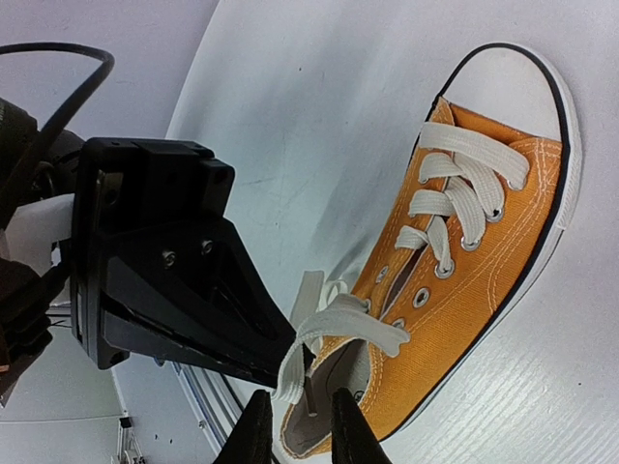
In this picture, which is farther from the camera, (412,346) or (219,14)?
(219,14)

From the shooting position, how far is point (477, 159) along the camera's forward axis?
0.12 meters

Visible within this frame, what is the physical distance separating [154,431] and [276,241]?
50.0cm

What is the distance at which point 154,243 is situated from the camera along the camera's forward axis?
0.12 metres

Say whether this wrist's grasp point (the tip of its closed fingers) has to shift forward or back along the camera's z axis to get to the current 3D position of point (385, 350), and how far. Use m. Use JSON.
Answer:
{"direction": "forward", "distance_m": 0.043}

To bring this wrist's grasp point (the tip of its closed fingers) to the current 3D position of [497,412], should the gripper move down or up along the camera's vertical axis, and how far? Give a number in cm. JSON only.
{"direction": "down", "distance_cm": 4.9}

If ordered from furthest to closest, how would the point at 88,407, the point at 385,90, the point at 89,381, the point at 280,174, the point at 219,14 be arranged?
the point at 88,407 → the point at 89,381 → the point at 219,14 → the point at 280,174 → the point at 385,90

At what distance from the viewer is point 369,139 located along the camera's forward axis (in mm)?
230

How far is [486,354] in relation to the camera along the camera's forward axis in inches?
6.18

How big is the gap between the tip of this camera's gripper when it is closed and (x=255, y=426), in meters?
0.03

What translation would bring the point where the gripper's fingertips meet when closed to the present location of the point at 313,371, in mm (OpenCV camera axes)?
(4, 23, 74)

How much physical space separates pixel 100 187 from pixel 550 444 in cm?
24.3

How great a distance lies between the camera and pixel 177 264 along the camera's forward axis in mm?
121

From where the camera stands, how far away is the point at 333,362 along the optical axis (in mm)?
181

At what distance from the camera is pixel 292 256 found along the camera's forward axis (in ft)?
0.93

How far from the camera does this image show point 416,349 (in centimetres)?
14.2

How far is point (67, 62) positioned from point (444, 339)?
0.64m

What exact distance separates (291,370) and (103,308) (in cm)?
7.4

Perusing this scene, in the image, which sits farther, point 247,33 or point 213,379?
point 247,33

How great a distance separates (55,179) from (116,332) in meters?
0.09

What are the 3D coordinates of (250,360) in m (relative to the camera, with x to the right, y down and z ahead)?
(-0.017, 0.043, 0.106)

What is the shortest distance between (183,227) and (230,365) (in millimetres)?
60

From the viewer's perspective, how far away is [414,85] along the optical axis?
205 mm

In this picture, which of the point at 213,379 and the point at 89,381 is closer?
the point at 213,379

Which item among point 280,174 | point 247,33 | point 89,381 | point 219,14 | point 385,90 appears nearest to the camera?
point 385,90

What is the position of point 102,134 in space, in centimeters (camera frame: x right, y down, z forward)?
(-37.0, -18.0, 52.2)

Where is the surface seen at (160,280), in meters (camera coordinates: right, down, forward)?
(-0.048, 0.016, 0.106)
